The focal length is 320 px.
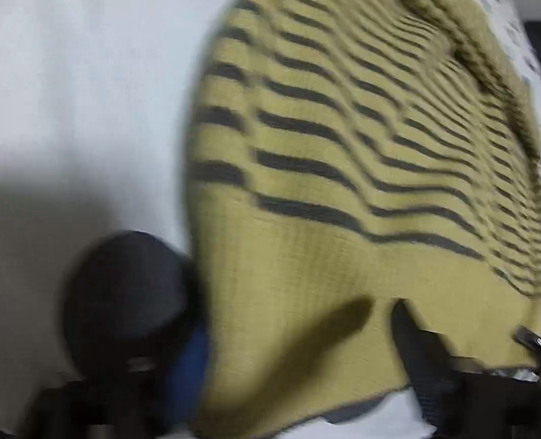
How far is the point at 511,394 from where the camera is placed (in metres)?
0.056

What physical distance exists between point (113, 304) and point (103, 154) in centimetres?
5.1

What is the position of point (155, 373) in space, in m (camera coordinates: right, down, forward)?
(-0.032, 0.041, 0.074)

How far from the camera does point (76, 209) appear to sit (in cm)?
9.2

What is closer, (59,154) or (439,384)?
(439,384)

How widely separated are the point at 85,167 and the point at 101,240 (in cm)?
2.6

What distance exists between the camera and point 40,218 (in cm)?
8.5

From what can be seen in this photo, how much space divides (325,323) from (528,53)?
47.87 inches

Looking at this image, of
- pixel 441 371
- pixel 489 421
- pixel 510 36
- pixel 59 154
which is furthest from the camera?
pixel 510 36

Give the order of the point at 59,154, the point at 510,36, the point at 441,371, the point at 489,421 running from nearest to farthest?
1. the point at 489,421
2. the point at 441,371
3. the point at 59,154
4. the point at 510,36

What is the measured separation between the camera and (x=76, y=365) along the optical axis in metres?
0.083

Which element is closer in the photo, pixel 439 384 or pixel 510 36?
pixel 439 384

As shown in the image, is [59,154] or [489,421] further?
[59,154]

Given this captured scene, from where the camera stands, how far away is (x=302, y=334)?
4.66 inches

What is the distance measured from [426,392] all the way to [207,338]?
0.233 ft

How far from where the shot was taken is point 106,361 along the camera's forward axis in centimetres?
8.5

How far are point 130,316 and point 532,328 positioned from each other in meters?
0.454

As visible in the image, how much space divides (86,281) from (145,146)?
0.052 m

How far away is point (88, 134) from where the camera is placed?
0.096 m

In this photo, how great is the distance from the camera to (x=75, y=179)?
3.65 inches

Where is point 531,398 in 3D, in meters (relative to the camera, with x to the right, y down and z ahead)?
(0.069, 0.050, 0.053)

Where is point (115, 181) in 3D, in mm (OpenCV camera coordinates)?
(-55, -13, 100)

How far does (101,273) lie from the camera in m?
0.094
